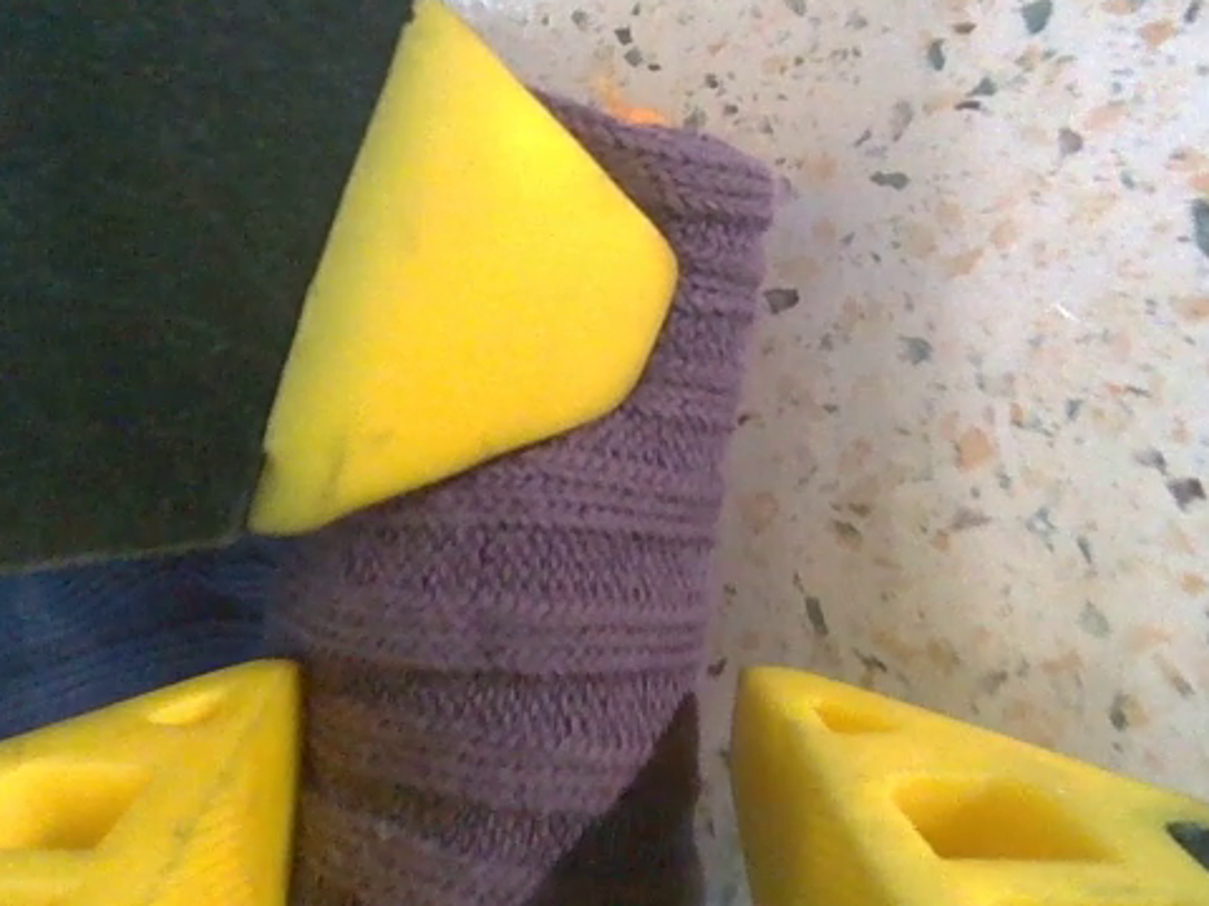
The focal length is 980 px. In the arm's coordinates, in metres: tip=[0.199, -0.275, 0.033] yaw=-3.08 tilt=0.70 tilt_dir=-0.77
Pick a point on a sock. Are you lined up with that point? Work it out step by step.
Sock: pixel (497, 630)
Spot straight below the gripper: (519, 718)
Error right in the image ≈ 0.005 m, ignoring height (the point only appears left of the landing spot because of the viewpoint)
Error up in the image ≈ 0.013 m
Image right, in the arm's axes = (cos(yaw), sin(yaw)) = (cos(-3.08), sin(-3.08)) = (-0.998, -0.062)
Image up, in the arm's axes = (-sin(yaw), cos(yaw)) = (0.062, -0.998)
Move = error right × image right + error up × image up = 0.005 × (-0.998, -0.062) + 0.013 × (0.062, -0.998) = (-0.004, -0.013) m
New position = tip + move = (0.199, -0.275) + (-0.004, -0.013) = (0.195, -0.288) m
Length of the move = √((-0.004)² + (-0.013)²) = 0.014 m
Lined up (within 0.02 m)? 0.014 < 0.02, so yes
